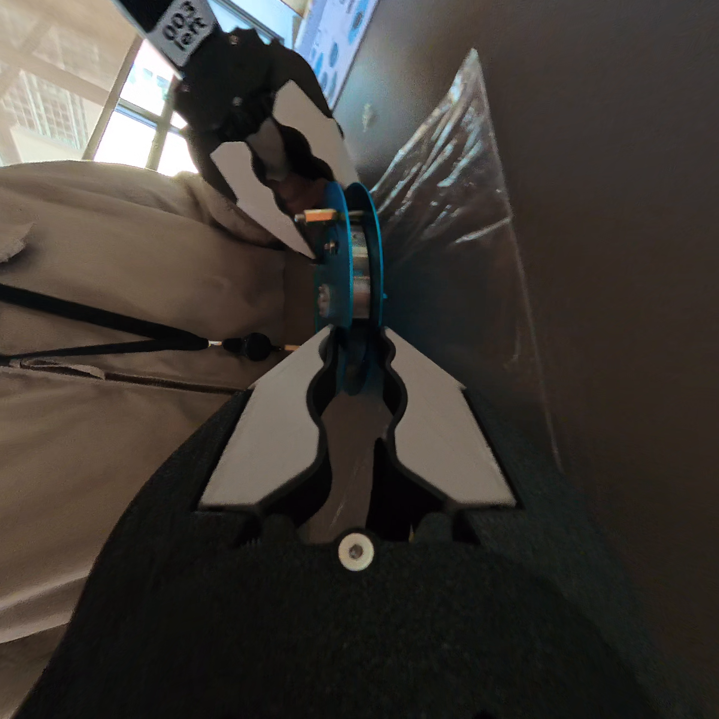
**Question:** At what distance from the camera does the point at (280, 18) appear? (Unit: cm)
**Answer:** Estimated at 343.3 cm.

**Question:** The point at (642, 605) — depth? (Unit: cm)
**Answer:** It's 7.0 cm away.

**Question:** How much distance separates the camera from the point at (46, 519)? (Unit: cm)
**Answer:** About 24.4 cm from the camera.

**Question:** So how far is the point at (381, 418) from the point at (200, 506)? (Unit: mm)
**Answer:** Around 114 mm.

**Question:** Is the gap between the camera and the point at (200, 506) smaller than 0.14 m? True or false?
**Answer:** true

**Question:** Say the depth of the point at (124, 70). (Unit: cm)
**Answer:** I'd estimate 206.9 cm.

